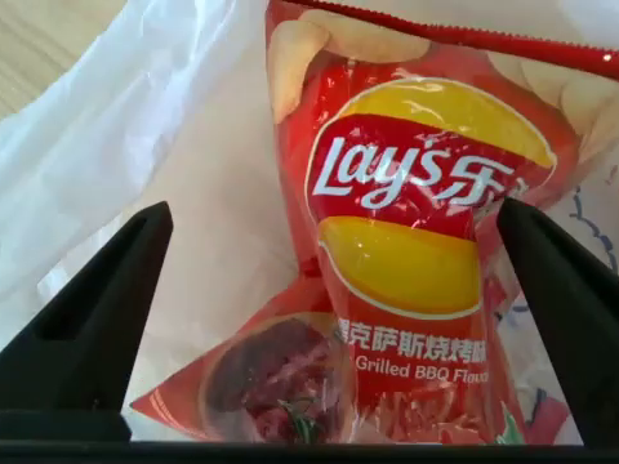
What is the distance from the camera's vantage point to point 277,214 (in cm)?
18.8

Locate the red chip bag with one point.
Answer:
(412, 258)

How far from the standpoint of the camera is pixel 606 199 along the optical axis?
16.7 cm

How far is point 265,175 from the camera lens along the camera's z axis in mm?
186

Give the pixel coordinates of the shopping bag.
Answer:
[89,168]

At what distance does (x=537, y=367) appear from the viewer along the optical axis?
184mm
